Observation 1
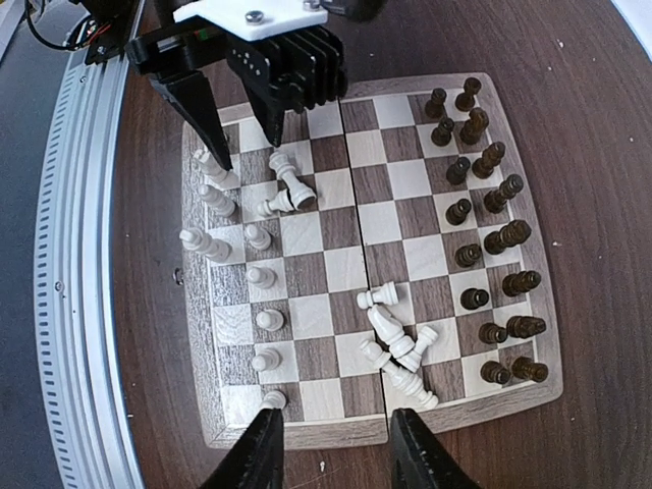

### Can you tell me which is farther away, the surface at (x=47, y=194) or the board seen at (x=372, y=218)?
the surface at (x=47, y=194)

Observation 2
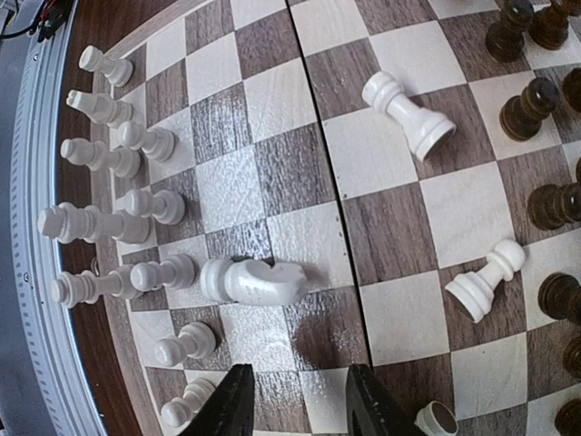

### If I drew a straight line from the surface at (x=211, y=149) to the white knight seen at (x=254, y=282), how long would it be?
6.2 cm

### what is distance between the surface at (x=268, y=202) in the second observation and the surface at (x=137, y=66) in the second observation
12.2 cm

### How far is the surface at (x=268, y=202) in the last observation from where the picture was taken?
11.7 cm

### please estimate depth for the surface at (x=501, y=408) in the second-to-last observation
21.6 cm

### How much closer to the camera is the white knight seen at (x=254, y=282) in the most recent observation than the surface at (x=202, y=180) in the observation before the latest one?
17.5 cm

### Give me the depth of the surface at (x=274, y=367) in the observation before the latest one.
23.3 cm

